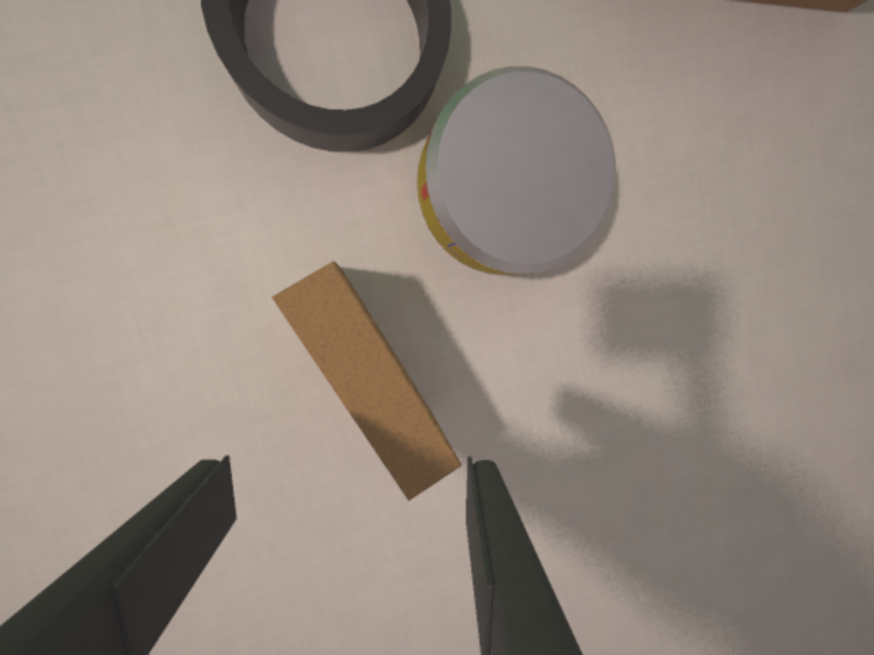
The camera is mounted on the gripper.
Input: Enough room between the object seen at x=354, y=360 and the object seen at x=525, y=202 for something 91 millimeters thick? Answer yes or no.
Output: No
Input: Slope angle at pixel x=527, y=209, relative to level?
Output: 0 degrees
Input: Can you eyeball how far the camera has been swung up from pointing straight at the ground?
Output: 12 degrees
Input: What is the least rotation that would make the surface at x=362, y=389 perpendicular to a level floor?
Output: 90 degrees
